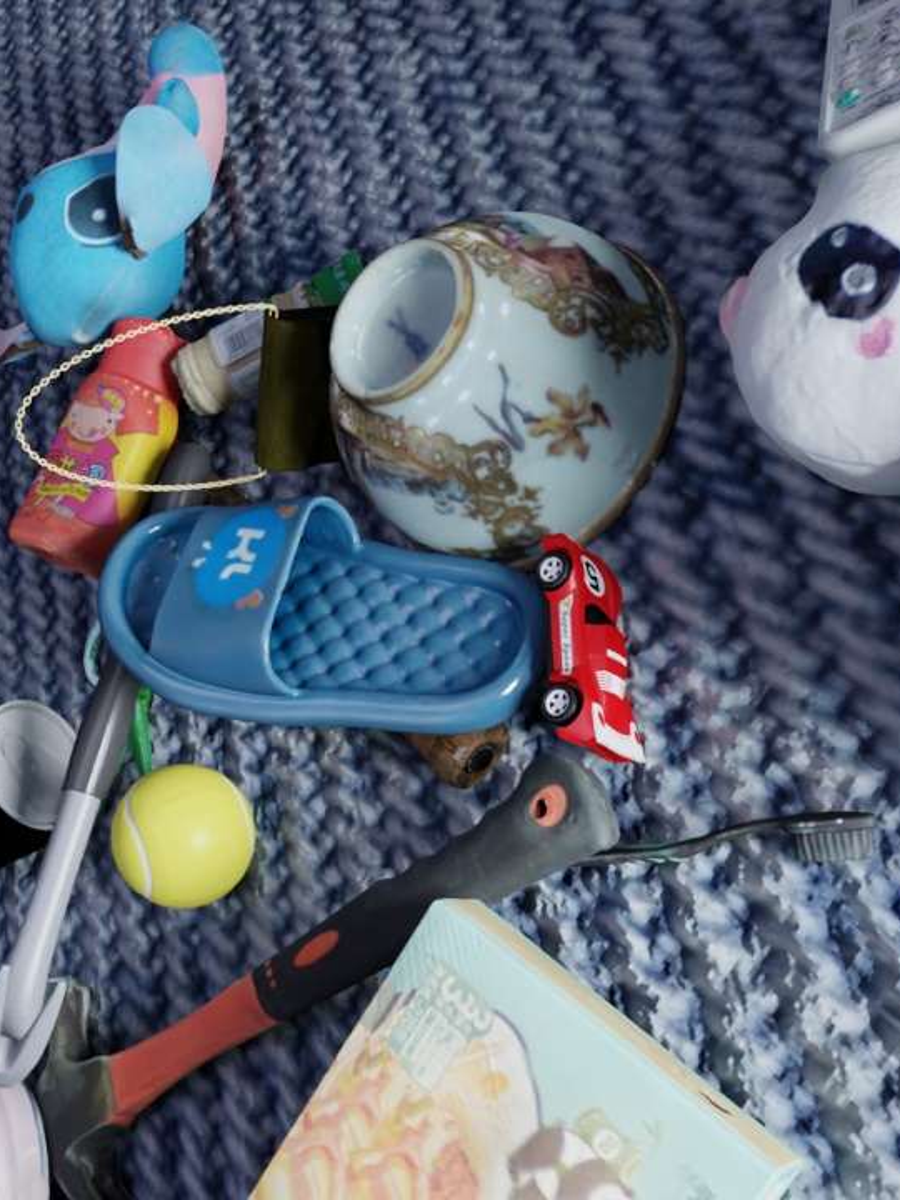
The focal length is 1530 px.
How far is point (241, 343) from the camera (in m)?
0.736
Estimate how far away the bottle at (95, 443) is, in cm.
79.4
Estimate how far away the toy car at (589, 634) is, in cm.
58.9
